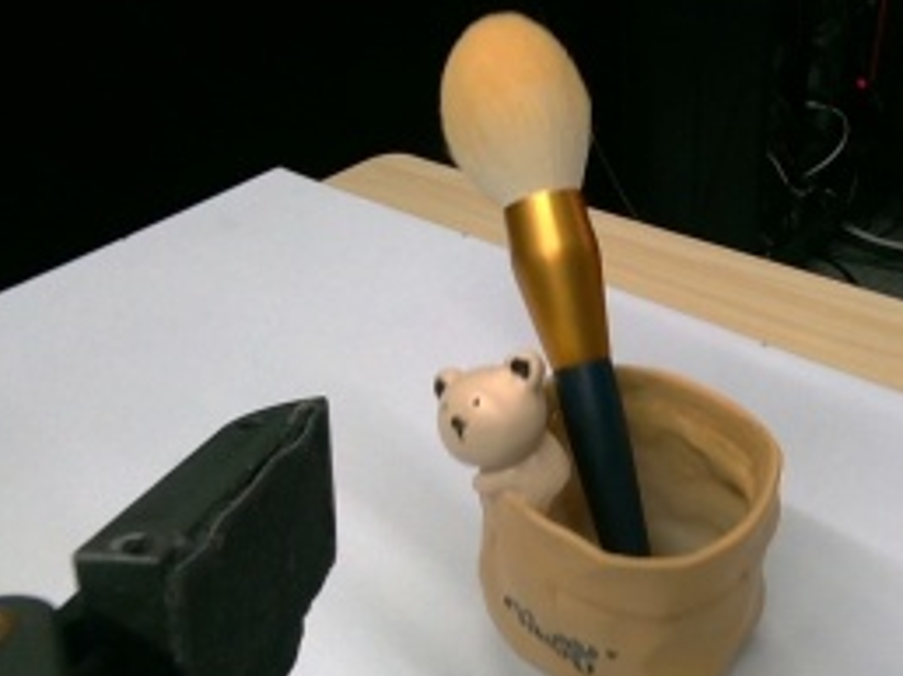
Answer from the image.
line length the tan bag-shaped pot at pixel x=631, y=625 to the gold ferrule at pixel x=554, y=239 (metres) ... 0.099
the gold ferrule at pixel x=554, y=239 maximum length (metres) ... 0.045
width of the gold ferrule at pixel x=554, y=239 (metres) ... 0.022
